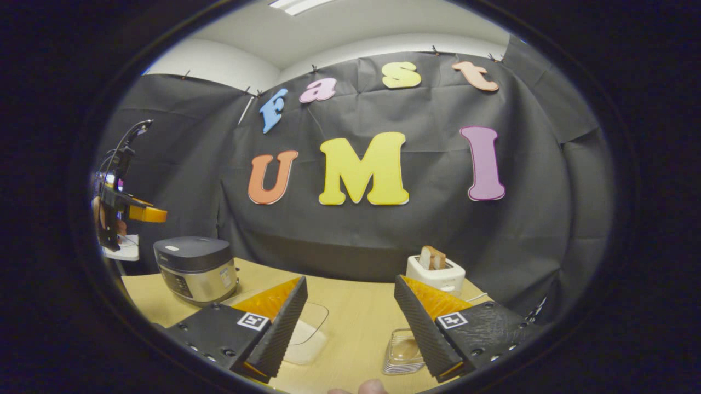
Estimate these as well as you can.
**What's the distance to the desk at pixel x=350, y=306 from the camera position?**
Approx. 47.8 centimeters

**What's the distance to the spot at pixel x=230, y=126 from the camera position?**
Approx. 102.5 centimeters

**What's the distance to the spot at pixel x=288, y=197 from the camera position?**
Approx. 84.2 centimeters

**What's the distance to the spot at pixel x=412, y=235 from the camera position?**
Approx. 60.9 centimeters

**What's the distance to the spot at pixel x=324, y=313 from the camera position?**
Approx. 43.7 centimeters

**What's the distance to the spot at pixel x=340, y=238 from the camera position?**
Approx. 71.0 centimeters

